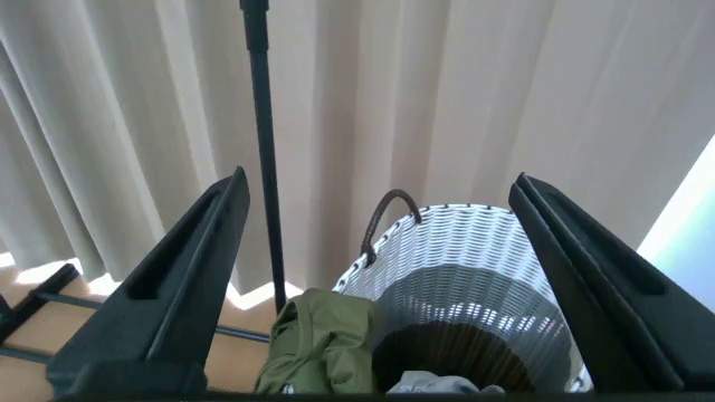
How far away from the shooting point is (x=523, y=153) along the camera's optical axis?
2.405 feet

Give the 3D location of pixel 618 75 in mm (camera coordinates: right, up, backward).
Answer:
(461, 225, -638)

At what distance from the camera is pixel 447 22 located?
60.1 centimetres

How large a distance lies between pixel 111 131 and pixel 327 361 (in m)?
0.67

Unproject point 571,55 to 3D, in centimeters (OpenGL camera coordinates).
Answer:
(36.8, 25.4, -62.1)

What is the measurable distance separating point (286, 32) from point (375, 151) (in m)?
0.27

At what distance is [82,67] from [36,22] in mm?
95

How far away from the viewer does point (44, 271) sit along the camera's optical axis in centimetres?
101.1

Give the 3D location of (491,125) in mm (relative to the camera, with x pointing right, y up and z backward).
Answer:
(258, 149, -702)

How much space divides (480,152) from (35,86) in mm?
885

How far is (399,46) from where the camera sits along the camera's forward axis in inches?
24.62

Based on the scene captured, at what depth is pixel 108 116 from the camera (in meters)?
0.72

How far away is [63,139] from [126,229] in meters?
0.25

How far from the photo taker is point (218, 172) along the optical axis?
30.65 inches

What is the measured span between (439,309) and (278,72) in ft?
1.86

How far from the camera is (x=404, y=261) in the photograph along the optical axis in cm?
65.9

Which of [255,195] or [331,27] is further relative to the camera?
[255,195]

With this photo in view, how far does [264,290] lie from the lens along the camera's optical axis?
99.8cm

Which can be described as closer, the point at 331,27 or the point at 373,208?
the point at 331,27

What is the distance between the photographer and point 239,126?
72.8 cm

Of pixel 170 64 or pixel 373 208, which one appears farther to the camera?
pixel 373 208
